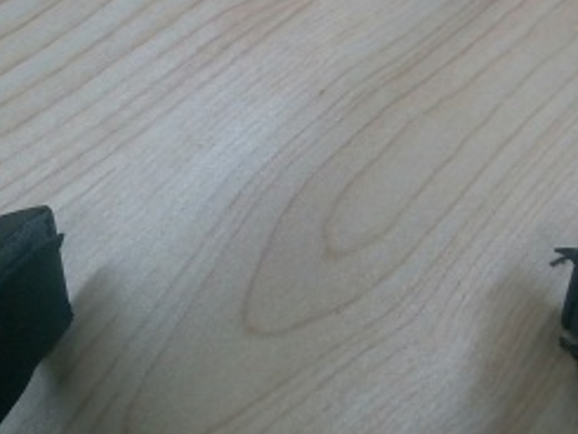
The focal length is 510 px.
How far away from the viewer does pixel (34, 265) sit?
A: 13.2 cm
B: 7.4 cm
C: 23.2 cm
B
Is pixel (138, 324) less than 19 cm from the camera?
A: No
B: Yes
B
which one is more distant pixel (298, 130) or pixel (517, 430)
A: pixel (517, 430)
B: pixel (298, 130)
B
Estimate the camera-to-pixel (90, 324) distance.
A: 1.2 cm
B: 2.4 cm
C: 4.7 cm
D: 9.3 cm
D
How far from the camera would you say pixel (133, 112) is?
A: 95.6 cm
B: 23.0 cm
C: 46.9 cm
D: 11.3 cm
D
